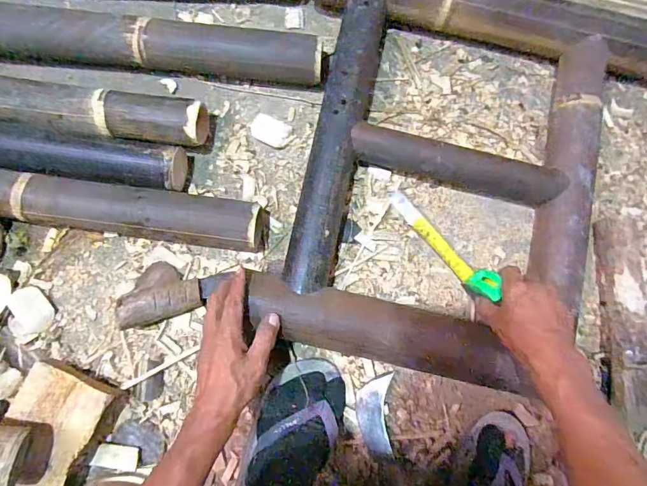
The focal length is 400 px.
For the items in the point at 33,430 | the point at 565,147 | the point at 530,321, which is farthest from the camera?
the point at 565,147

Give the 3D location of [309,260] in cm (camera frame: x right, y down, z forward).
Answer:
(-1.9, 2.3, 52.6)

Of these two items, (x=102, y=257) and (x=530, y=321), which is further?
(x=102, y=257)

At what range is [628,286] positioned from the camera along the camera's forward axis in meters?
0.54

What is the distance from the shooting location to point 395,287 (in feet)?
1.94

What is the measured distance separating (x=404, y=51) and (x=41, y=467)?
2.499ft

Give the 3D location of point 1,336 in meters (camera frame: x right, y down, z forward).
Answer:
(-0.450, 0.130, 0.557)

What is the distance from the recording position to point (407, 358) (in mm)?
531

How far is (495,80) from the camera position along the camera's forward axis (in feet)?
2.11

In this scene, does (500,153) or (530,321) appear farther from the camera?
(500,153)

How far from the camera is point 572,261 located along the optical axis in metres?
0.54

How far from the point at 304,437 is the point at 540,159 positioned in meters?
0.53

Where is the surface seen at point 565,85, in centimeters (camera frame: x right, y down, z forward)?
(37.3, -24.3, 61.4)

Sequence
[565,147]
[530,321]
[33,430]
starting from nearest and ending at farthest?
[530,321]
[33,430]
[565,147]

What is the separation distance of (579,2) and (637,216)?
32.8 cm

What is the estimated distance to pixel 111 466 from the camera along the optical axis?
0.53 meters

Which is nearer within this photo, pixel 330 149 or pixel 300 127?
pixel 330 149

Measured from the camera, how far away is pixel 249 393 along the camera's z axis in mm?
443

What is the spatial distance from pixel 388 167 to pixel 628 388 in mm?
434

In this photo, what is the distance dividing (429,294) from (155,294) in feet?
1.29

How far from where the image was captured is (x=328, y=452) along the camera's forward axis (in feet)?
1.67

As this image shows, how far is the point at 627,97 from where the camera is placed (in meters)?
0.63

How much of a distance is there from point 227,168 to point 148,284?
0.20 meters
